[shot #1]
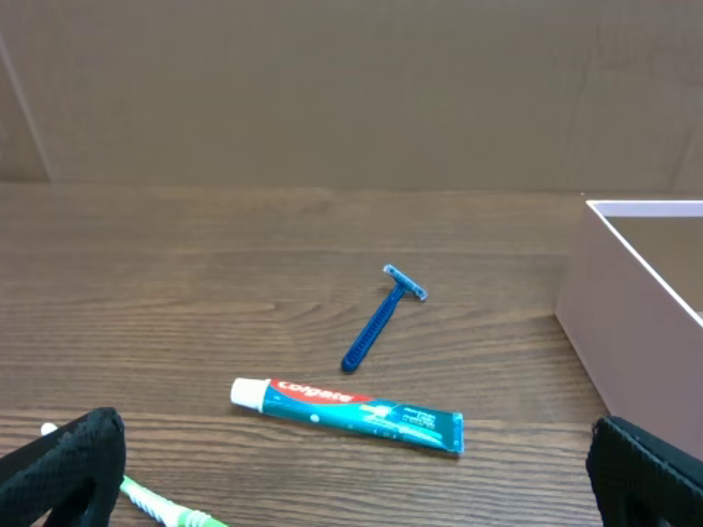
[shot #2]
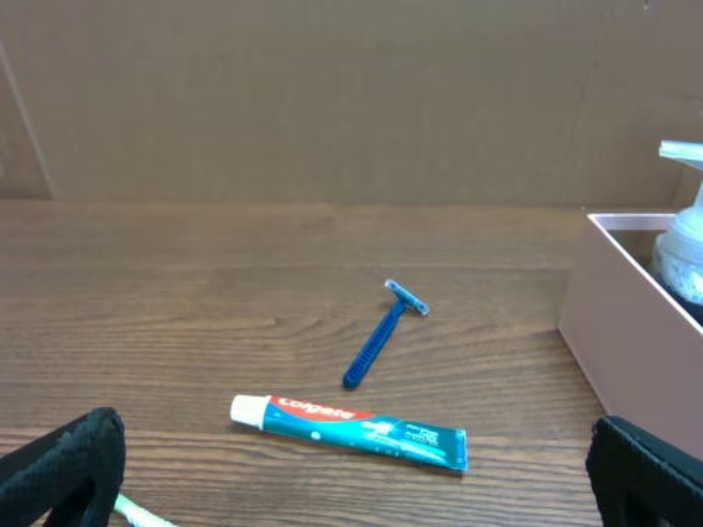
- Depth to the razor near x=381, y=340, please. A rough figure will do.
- 362 mm
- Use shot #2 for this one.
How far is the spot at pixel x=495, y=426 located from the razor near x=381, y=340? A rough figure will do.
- 103 mm
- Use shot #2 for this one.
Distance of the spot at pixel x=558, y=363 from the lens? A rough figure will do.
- 350 mm
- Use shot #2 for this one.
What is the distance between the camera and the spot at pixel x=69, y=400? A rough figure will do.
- 326 mm
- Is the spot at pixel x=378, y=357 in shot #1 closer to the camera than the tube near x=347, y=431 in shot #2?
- No
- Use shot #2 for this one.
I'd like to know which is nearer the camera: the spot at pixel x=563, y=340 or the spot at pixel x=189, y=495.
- The spot at pixel x=189, y=495
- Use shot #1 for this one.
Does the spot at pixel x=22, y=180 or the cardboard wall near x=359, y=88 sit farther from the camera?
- The spot at pixel x=22, y=180
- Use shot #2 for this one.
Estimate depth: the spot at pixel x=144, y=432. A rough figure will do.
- 301 mm
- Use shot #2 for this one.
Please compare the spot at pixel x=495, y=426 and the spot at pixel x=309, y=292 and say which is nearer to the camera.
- The spot at pixel x=495, y=426
